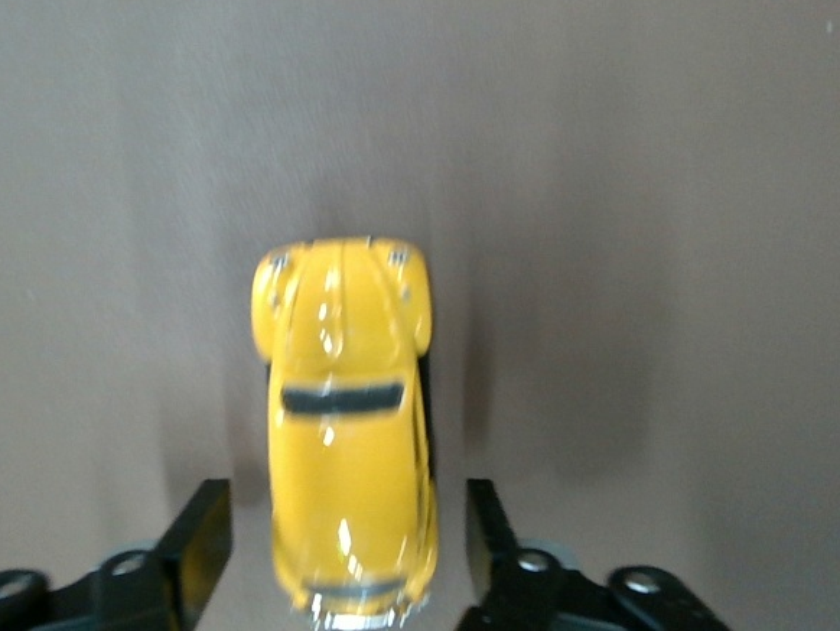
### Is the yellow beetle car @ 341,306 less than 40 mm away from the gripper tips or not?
No

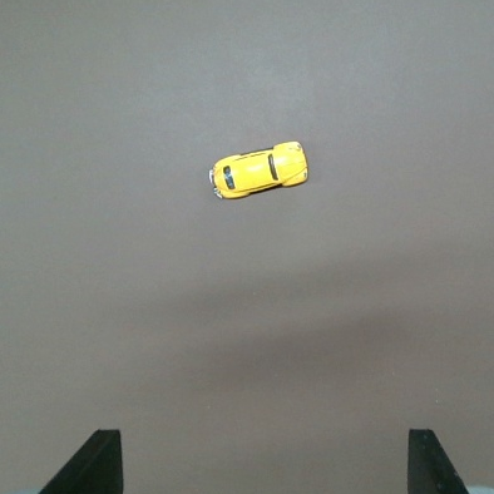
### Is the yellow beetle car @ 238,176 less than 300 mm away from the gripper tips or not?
No

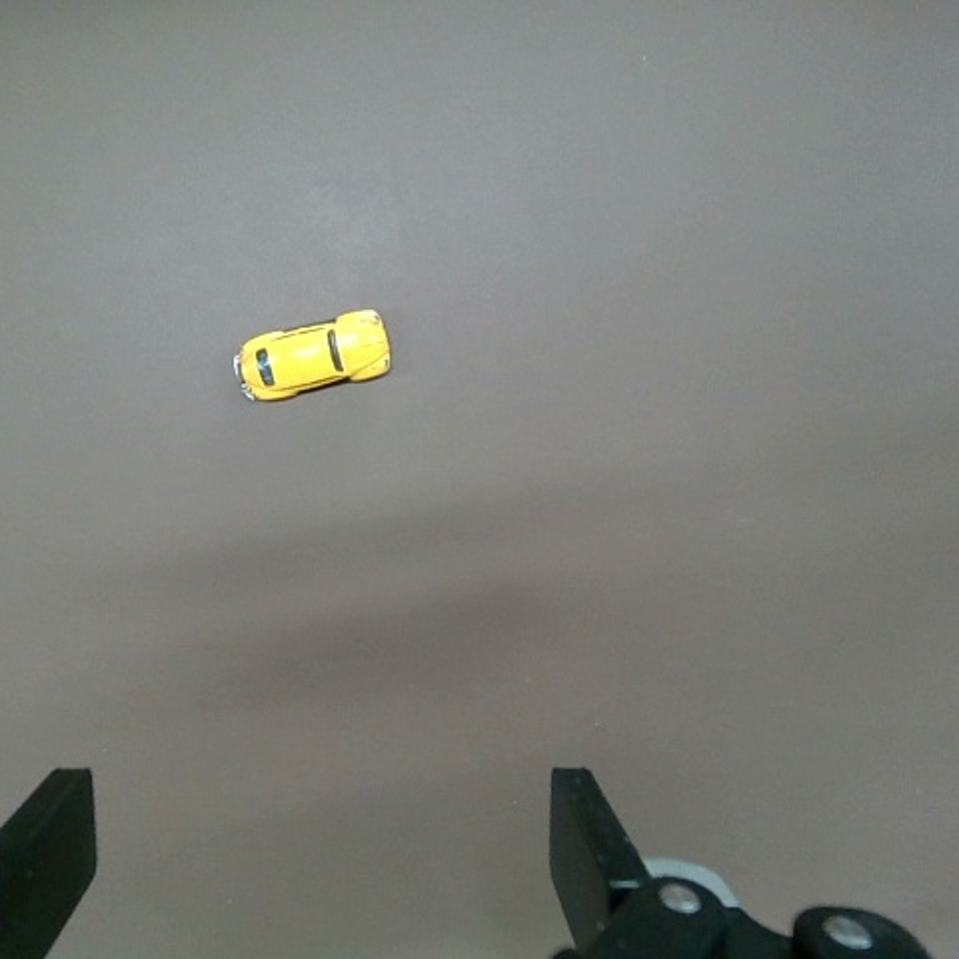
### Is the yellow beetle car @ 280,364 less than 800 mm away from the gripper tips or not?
Yes

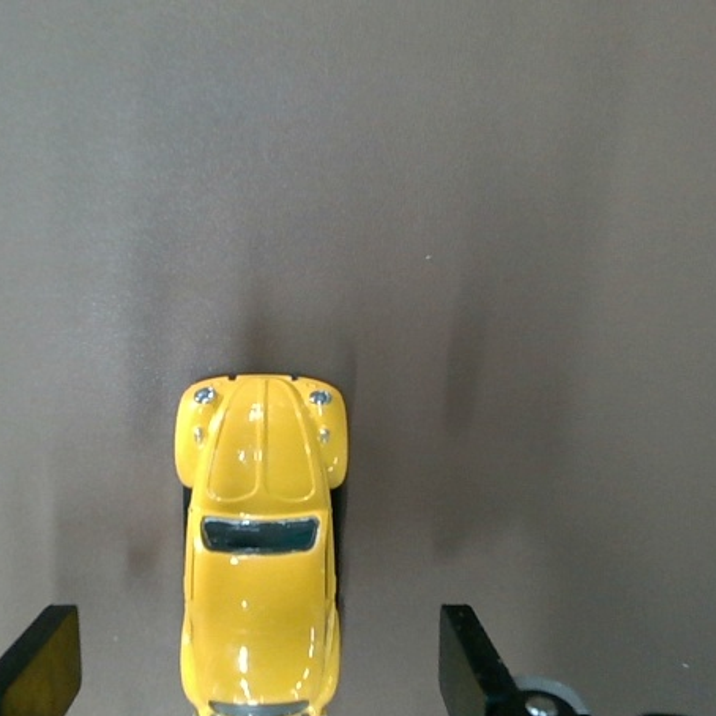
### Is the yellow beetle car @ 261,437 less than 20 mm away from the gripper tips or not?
No

